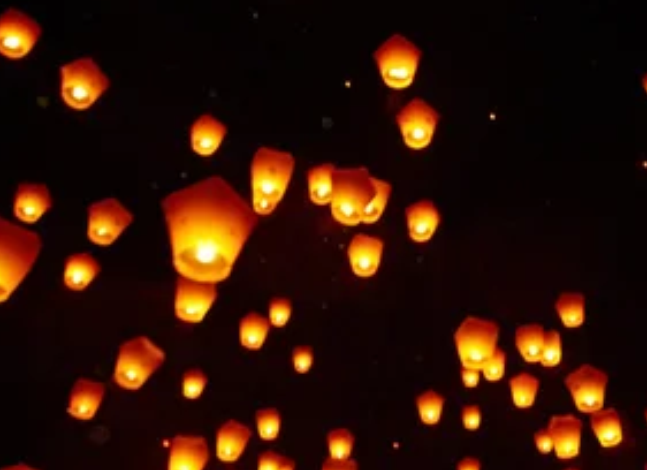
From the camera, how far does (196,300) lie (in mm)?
8921

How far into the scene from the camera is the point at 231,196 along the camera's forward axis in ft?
19.2

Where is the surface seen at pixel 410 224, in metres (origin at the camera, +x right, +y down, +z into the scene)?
(0.96, -0.11, 9.87)

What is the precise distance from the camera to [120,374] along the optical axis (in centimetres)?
1006

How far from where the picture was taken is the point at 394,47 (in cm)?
778

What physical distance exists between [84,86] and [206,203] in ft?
10.1

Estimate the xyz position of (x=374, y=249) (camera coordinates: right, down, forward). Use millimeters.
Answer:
(532, 161, 9395)

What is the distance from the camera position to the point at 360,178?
26.8 feet

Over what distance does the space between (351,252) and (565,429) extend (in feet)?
11.8

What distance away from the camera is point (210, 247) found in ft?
19.1

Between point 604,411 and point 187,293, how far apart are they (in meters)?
5.19

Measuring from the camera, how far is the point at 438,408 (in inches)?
481

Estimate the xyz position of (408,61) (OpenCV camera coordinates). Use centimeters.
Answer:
(74, -146, 782)

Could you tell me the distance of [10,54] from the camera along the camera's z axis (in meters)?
8.18

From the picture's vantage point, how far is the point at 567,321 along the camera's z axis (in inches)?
419
